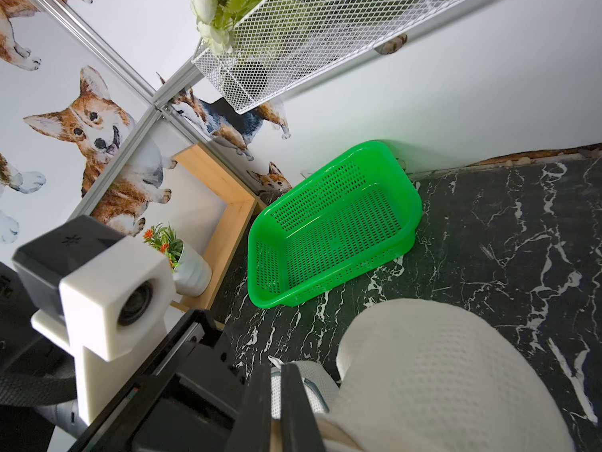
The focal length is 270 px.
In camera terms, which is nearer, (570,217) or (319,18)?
(319,18)

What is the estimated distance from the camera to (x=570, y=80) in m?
0.404

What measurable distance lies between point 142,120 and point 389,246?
0.710 metres

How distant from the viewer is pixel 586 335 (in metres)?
0.350

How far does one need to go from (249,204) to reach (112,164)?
14.93 inches

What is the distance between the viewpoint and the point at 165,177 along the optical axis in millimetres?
770

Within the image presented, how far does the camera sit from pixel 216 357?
14.8 cm

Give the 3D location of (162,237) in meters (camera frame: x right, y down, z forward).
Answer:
(-0.358, 0.028, 0.658)

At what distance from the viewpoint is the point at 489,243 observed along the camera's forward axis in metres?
0.459

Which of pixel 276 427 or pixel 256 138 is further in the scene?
pixel 256 138

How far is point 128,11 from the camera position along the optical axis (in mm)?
539

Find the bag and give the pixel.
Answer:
[442, 376]

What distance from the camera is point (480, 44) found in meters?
0.400

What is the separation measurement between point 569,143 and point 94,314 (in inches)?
25.54

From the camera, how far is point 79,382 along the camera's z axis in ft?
0.343

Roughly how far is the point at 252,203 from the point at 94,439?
2.373 feet

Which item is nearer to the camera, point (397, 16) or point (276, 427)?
point (276, 427)

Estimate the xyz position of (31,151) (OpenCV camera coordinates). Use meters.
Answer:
(-0.612, -0.159, 0.550)
